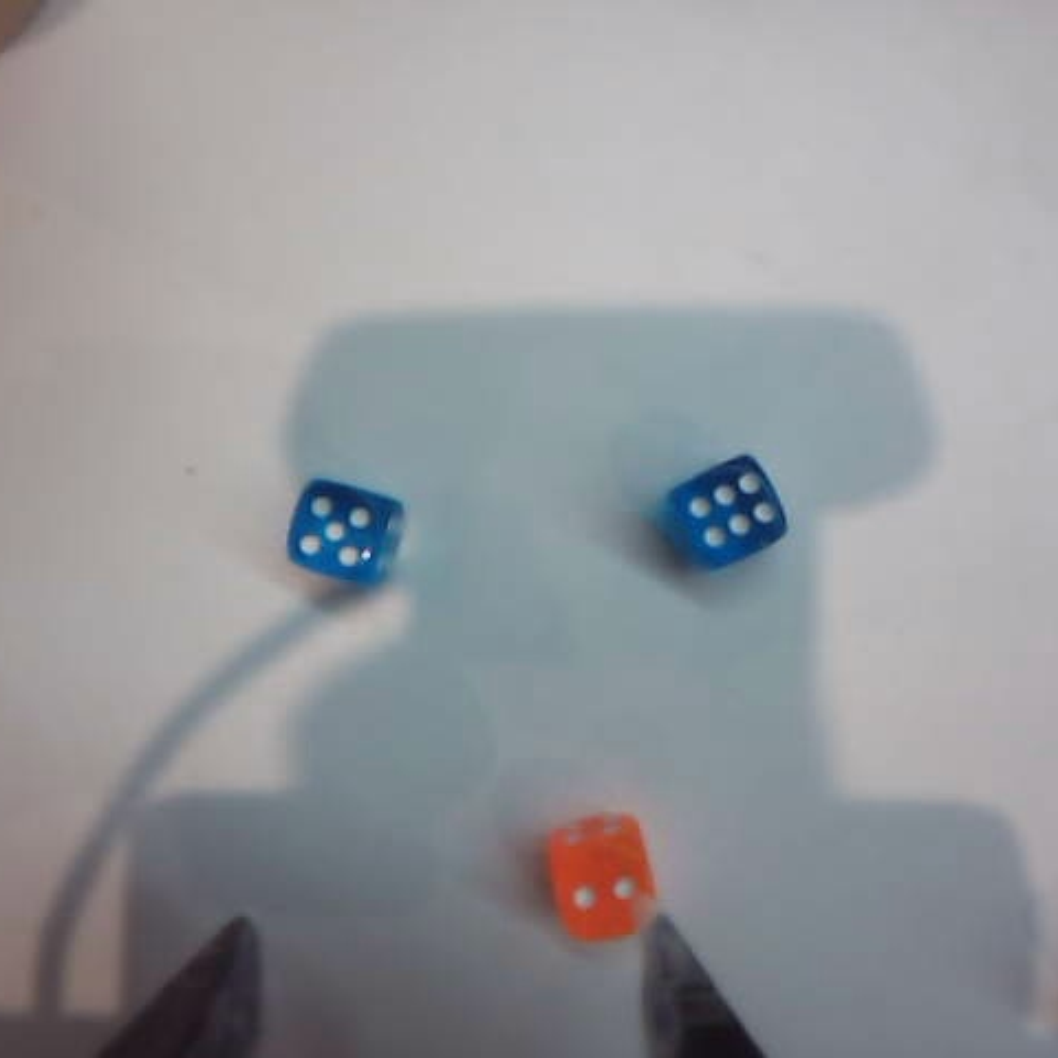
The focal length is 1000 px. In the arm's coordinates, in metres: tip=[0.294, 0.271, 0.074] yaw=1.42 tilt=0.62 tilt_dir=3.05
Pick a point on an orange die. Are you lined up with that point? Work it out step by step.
Orange die: at (605, 887)
Spot straight below the gripper: (493, 826)
Gap right in the image ≈ 0.014 m
Gap up in the image ≈ -0.005 m
Image right, in the arm's axes = (cos(yaw), sin(yaw)) = (cos(1.42), sin(1.42)) = (0.150, 0.989)
Image up, in the arm's axes = (-sin(yaw), cos(yaw)) = (-0.989, 0.150)
Move = gap right · image right + gap up · image up = 0.014 · (0.150, 0.989) + (-0.005) · (-0.989, 0.150) = (0.007, 0.013) m
Target = tip + move = (0.294, 0.271) + (0.007, 0.013) = (0.301, 0.284) m
Distance to move = √(0.007² + 0.013²) = 0.015 m
Lined up (within 0.02 m)? 0.015 < 0.02, so yes
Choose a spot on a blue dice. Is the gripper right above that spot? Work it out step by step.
Blue dice: at (344, 530)
Spot straight below the gripper: (493, 826)
Gap right in the image ≈ -0.019 m
Gap up in the image ≈ 0.038 m
Image right, in the arm's axes = (cos(yaw), sin(yaw)) = (cos(1.42), sin(1.42)) = (0.150, 0.989)
Image up, in the arm's axes = (-sin(yaw), cos(yaw)) = (-0.989, 0.150)
Move = gap right · image right + gap up · image up = -0.019 · (0.150, 0.989) + 0.038 · (-0.989, 0.150) = (-0.040, -0.013) m
Target = tip + move = (0.294, 0.271) + (-0.040, -0.013) = (0.254, 0.258) m
Distance to move = √((-0.040)² + (-0.013)²) = 0.042 m
Lined up (within 0.02 m)? 0.042 ≥ 0.02, so no
